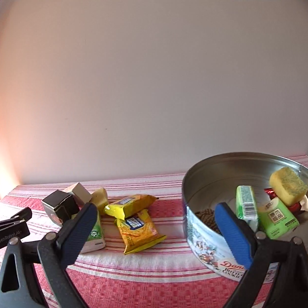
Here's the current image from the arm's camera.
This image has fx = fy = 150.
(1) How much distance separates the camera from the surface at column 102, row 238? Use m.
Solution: About 0.179 m.
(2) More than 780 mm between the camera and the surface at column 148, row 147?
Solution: no
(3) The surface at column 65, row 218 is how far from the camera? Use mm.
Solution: I'd estimate 200 mm.
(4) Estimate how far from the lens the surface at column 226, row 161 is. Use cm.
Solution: Somewhere near 28.6 cm.
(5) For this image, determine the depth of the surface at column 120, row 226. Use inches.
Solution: That's 7.9 in.
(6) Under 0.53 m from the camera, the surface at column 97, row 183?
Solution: yes
